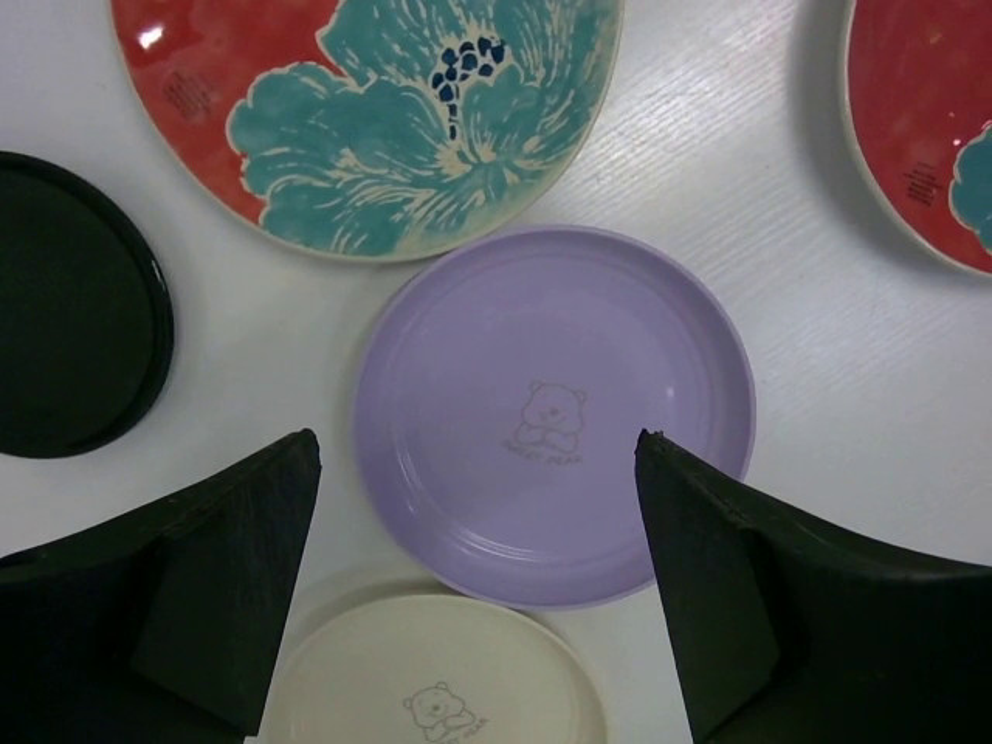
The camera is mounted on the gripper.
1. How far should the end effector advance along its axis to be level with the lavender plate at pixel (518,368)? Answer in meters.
0.123 m
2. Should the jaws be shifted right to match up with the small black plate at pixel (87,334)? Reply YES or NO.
NO
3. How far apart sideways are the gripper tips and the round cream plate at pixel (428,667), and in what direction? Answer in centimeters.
3.6 cm to the left
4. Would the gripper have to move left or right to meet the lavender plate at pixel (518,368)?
right
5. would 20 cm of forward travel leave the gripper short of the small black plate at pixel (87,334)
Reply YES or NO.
NO
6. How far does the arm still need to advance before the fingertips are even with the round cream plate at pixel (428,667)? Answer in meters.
0.015 m
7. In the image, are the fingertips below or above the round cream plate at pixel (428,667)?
above
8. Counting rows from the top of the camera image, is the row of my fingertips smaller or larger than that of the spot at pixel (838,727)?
smaller
